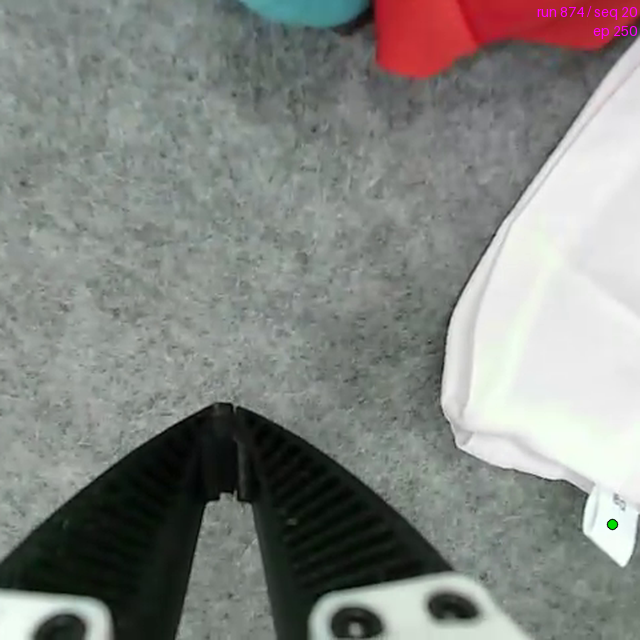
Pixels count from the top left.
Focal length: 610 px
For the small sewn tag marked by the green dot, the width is 17mm.
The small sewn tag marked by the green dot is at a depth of 155mm.
